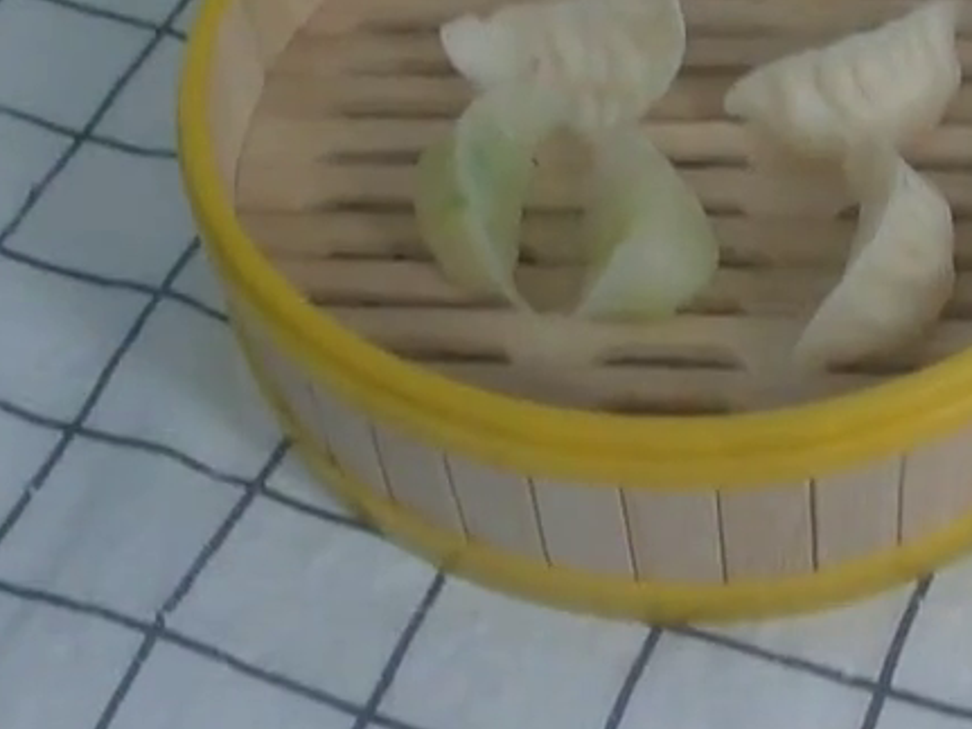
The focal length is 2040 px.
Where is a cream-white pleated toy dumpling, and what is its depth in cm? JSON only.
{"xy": [860, 93], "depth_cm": 44.2}
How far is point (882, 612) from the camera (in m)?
0.416
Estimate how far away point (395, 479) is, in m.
0.411
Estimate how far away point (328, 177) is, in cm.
46.2
